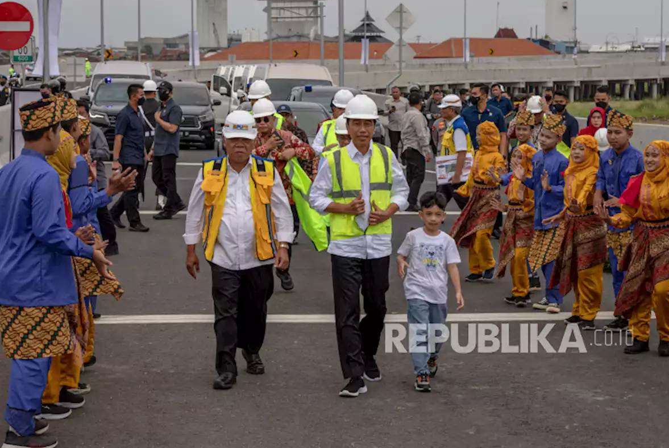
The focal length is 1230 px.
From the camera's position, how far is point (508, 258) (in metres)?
11.6

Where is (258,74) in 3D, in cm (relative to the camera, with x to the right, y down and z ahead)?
(-198, -389, 3193)

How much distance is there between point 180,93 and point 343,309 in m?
24.6

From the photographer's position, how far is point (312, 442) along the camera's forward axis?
22.9 feet

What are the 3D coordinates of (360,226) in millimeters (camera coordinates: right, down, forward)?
(173, 17, 8140)

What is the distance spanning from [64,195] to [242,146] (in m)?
1.32

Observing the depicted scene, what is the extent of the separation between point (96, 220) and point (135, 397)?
6.47 ft

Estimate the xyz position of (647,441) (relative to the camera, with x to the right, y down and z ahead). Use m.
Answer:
(1.79, 1.24, 7.03)

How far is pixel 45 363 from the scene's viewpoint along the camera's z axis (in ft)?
22.5

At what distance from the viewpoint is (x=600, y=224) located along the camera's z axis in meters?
10.3

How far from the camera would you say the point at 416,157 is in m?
18.8

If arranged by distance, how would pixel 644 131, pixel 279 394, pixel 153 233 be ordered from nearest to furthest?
pixel 279 394 → pixel 153 233 → pixel 644 131

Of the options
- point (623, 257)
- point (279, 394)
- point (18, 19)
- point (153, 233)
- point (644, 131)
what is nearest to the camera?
point (279, 394)

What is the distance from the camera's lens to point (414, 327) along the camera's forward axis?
8.28 meters

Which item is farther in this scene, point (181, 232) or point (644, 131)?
point (644, 131)

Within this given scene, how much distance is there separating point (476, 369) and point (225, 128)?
249 cm

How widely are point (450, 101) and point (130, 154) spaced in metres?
4.22

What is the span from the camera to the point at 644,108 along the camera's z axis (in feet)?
184

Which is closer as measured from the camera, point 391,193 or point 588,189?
point 391,193

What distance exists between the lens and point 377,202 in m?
8.22

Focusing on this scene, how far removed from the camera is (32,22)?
2105 centimetres

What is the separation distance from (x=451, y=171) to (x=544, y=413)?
280 inches

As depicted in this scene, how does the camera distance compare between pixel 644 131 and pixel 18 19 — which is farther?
pixel 644 131
